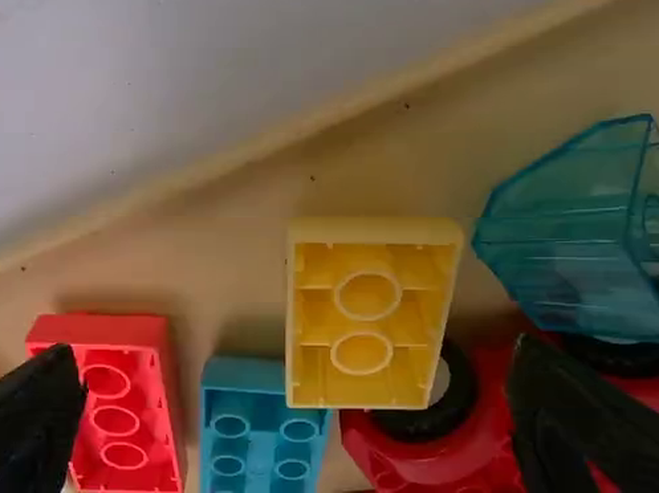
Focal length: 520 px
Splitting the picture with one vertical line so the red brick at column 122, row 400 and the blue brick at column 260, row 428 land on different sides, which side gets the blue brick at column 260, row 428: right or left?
right
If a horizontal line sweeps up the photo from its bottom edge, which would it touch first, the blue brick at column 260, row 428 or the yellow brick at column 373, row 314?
the blue brick
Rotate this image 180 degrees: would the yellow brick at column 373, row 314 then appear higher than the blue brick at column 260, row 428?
no
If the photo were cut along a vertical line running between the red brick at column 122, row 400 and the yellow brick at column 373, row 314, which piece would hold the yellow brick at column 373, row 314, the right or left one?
right
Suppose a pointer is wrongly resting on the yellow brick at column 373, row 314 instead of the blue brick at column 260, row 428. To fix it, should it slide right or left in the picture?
left
